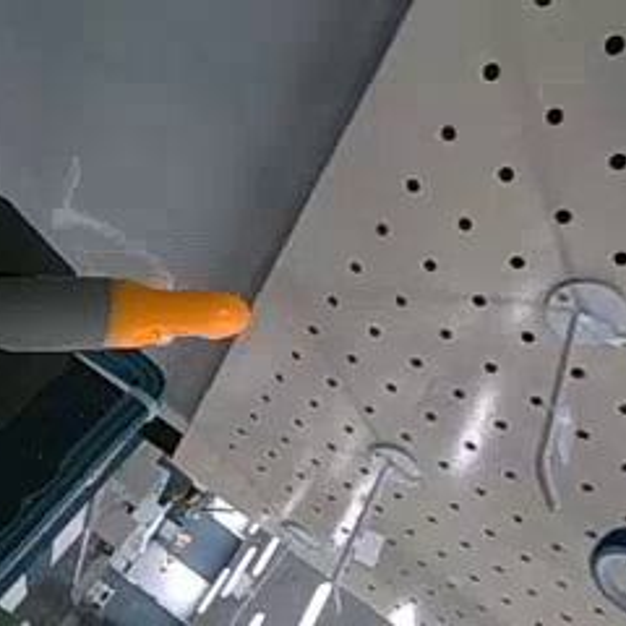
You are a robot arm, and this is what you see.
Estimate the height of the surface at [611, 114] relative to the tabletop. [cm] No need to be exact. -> ~3 centimeters.
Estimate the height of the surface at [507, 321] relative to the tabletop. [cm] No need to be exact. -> ~3 centimeters.
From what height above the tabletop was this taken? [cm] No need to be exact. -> ~26 centimeters.
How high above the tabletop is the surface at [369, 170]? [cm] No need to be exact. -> ~3 centimeters.
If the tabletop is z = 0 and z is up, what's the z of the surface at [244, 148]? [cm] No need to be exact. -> ~0 centimeters.
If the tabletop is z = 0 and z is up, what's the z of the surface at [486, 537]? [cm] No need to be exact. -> ~3 centimeters.
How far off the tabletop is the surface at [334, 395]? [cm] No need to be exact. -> ~3 centimeters.
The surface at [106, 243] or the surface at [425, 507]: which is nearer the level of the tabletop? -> The surface at [106, 243].
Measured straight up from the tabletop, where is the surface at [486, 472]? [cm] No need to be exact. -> ~3 centimeters.
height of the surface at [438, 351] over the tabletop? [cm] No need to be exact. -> ~3 centimeters.
